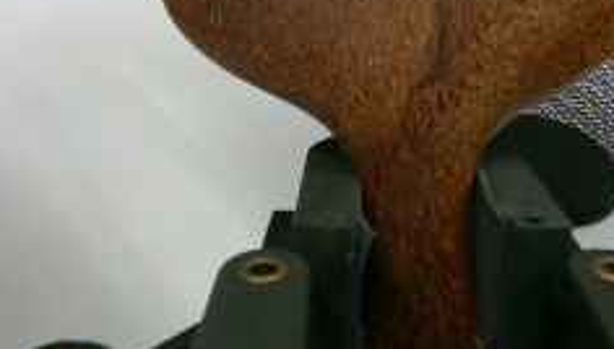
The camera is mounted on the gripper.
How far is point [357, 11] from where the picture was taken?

Around 0.068m.

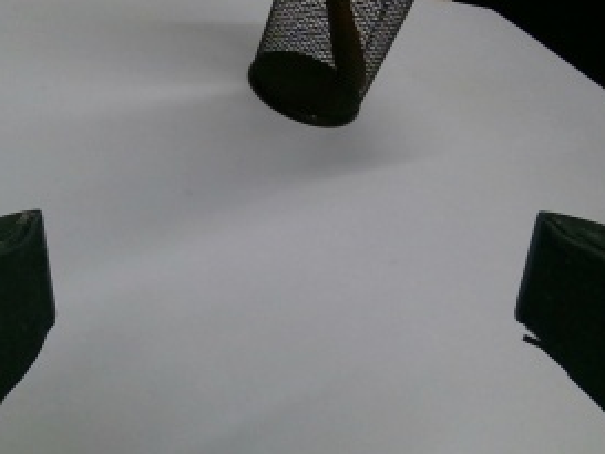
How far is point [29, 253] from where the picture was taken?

Around 0.077m.

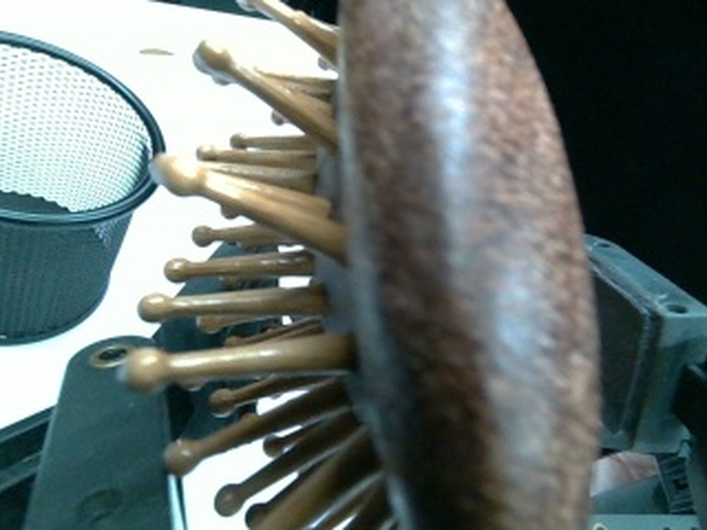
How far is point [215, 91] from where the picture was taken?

Around 0.394m.

